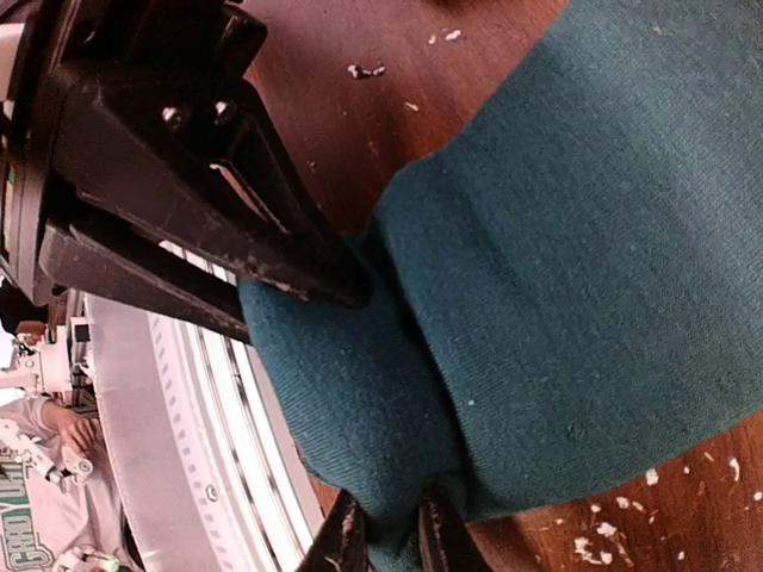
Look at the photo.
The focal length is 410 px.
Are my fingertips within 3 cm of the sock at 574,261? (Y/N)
N
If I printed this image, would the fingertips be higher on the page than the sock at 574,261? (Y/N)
N
